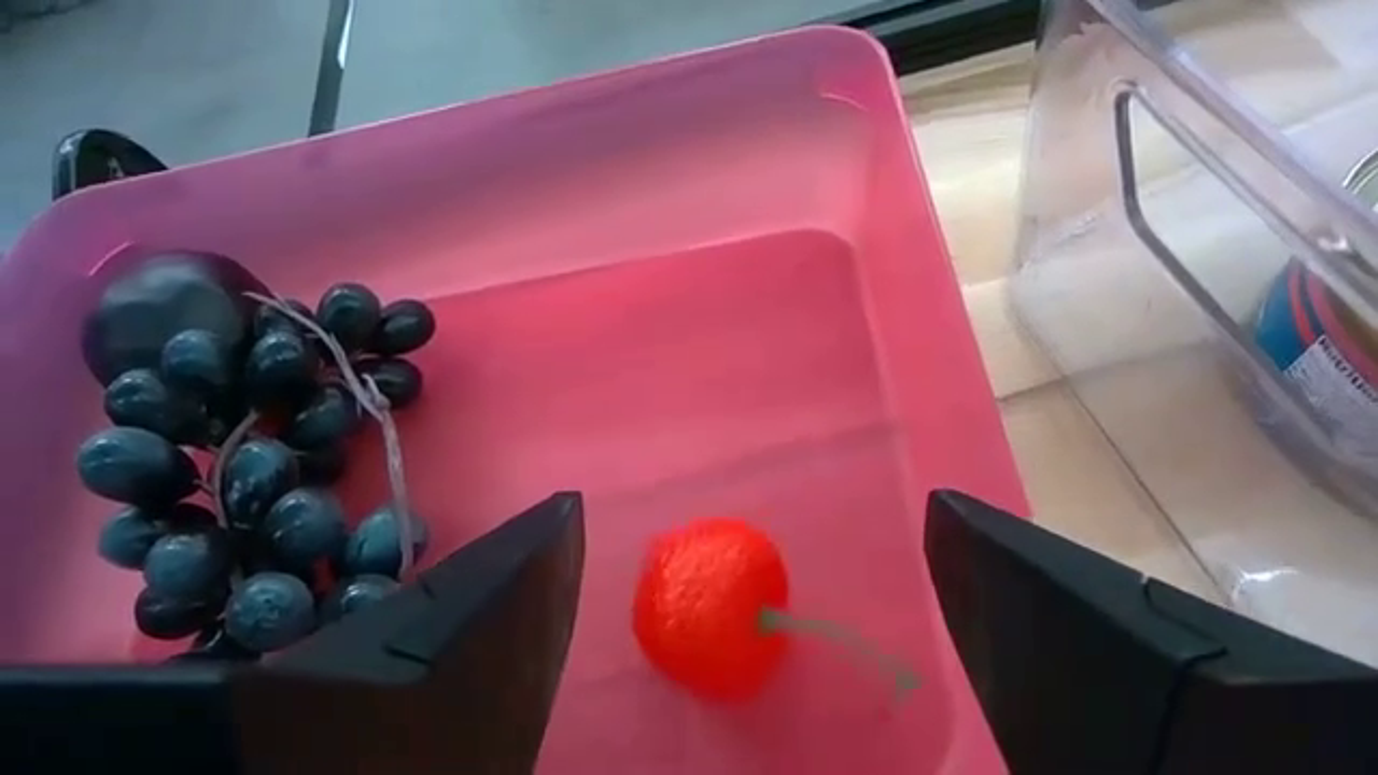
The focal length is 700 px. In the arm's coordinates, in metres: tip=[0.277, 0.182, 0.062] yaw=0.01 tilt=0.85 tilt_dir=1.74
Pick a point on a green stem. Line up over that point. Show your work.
Green stem: at (836, 633)
Where the gripper would land: (785, 593)
Offset right in the picture: about 0.011 m
Offset up in the picture: about -0.006 m
Picture right, in the arm's axes = (cos(yaw), sin(yaw)) = (cos(0.01), sin(0.01)) = (1.000, 0.010)
Picture up, in the arm's axes = (-sin(yaw), cos(yaw)) = (-0.010, 1.000)
Move = offset right * picture right + offset up * picture up = 0.011 * (1.000, 0.010) + (-0.006) * (-0.010, 1.000) = (0.011, -0.006) m
New position = tip + move = (0.277, 0.182) + (0.011, -0.006) = (0.288, 0.176) m
Length of the move = sqrt(0.011^2 + (-0.006)^2) = 0.013 m
Lined up before the move (within 0.02 m)? 0.013 < 0.02, so yes
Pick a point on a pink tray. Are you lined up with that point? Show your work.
Pink tray: at (644, 175)
Where the gripper would land: (785, 593)
Offset right in the picture: about -0.036 m
Offset up in the picture: about 0.129 m
Picture right, in the arm's axes = (cos(yaw), sin(yaw)) = (cos(0.01), sin(0.01)) = (1.000, 0.010)
Picture up, in the arm's axes = (-sin(yaw), cos(yaw)) = (-0.010, 1.000)
Move = offset right * picture right + offset up * picture up = -0.036 * (1.000, 0.010) + 0.129 * (-0.010, 1.000) = (-0.037, 0.129) m
New position = tip + move = (0.277, 0.182) + (-0.037, 0.129) = (0.240, 0.311) m
Length of the move = sqrt((-0.037)^2 + 0.129^2) = 0.134 m
Lined up (within 0.02 m)? 0.134 >= 0.02, so no
